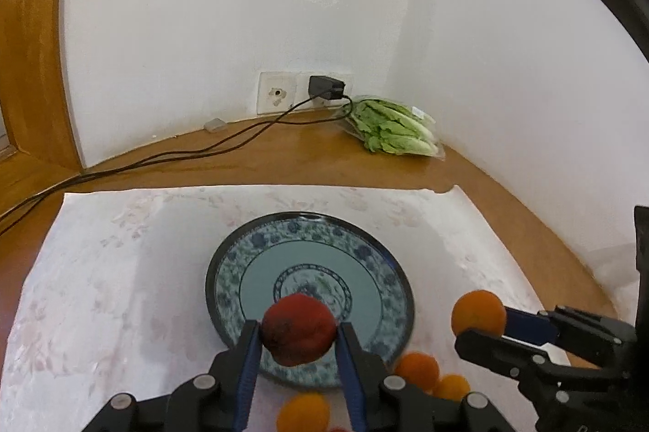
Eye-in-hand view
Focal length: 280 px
Measure the width of the red fruit at (x=298, y=327) from the image. In m, please. Digits only.
0.030

Could you check which is nearer to the camera, the white cloth at (x=93, y=273) or the charger at (x=326, y=87)?
white cloth

What's the z-distance of the blue patterned plate at (x=257, y=255) from the camera? In m, please. Digits only.
0.252

